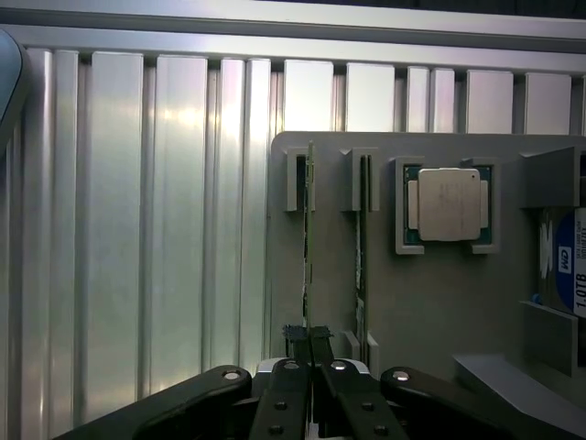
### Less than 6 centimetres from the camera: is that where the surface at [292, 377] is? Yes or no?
No.

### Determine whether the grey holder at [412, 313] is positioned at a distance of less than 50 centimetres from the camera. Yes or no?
Yes.

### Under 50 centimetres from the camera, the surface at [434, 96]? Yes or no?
Yes.

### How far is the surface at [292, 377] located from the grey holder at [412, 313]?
14.5 centimetres.

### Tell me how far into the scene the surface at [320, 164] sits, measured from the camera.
22.3 centimetres.

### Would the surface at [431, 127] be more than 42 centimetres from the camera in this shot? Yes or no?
No.

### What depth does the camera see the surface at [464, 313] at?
22.8 centimetres.

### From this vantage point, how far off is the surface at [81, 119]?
22.2 centimetres.

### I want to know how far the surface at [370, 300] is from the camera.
22.3 centimetres.

